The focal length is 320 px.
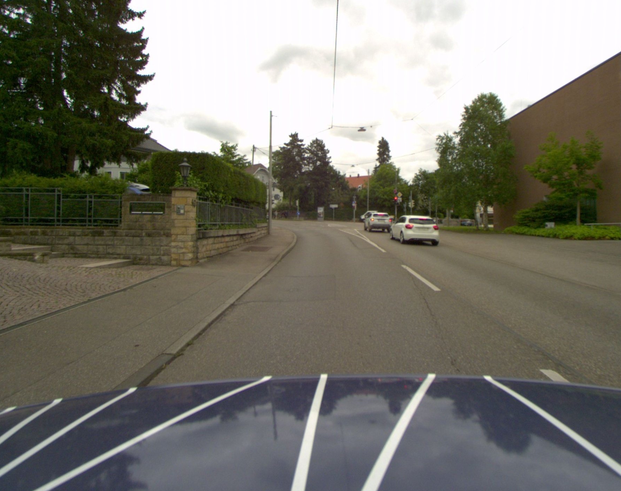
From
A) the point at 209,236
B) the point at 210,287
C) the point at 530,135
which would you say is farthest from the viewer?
the point at 530,135

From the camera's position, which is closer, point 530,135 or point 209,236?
point 209,236

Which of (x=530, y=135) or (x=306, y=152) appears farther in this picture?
(x=306, y=152)

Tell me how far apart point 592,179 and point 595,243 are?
4.67m

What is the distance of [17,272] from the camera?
702cm

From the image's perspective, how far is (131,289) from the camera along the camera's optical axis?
269 inches

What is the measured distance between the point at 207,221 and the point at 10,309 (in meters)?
5.42

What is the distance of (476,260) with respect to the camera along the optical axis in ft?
35.9

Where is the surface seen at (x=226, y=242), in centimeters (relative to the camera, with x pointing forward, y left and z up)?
(1148, 292, 15)

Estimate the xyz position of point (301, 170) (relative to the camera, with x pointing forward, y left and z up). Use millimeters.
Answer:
(66805, 1779, 16079)

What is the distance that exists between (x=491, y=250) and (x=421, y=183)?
5663 cm

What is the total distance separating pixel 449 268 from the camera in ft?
30.1

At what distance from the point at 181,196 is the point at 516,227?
73.0 ft

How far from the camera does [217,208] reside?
35.5 ft

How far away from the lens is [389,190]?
57.8m

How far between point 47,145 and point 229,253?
558 inches

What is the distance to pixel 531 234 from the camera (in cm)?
1960

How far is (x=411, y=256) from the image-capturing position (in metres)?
11.5

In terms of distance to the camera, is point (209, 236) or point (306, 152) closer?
point (209, 236)

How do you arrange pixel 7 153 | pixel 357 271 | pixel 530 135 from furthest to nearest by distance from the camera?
pixel 530 135, pixel 7 153, pixel 357 271

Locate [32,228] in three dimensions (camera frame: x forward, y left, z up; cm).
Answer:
(910, 758, 49)

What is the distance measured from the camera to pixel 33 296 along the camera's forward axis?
592 cm

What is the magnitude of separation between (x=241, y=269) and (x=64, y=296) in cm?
430
